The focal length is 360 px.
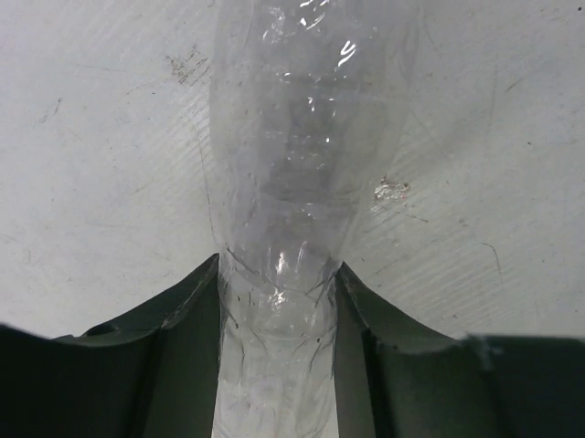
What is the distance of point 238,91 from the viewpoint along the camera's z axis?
14.0 cm

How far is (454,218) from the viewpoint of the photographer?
0.162 metres

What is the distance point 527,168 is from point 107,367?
16.6cm

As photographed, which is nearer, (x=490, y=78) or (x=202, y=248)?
(x=490, y=78)

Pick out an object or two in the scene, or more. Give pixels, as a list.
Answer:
- clear bottle [292, 164]

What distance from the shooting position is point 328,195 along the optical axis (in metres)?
0.150

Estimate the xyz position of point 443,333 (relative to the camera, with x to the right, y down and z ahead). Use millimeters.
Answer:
(81, 59, 190)

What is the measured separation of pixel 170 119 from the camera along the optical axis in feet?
0.496

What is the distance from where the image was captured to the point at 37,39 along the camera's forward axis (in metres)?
0.141

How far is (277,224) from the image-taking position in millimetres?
148

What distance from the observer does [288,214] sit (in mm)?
147

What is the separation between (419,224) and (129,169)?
13.4 cm

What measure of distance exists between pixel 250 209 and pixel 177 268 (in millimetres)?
59

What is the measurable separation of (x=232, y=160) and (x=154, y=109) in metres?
0.039

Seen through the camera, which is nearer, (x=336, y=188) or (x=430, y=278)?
(x=336, y=188)

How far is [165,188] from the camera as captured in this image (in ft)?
0.540

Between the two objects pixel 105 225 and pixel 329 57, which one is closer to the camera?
pixel 329 57

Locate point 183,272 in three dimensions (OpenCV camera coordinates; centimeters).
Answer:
(-5.5, 2.5, 18.4)
